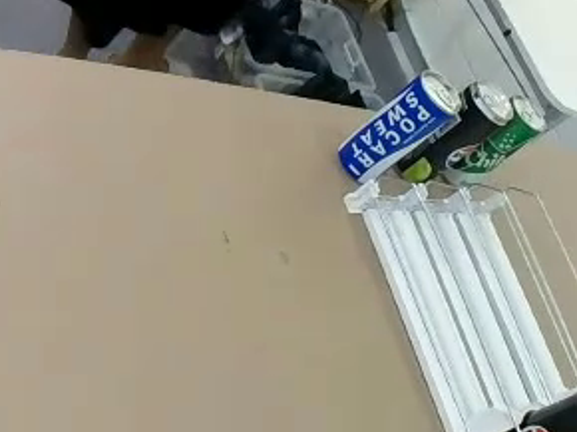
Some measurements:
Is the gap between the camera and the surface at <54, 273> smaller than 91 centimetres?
yes

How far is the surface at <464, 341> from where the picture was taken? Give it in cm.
70.0 centimetres

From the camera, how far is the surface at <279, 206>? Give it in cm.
65.8 centimetres

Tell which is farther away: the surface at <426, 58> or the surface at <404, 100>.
the surface at <426, 58>

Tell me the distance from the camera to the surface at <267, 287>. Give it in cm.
60.1 centimetres

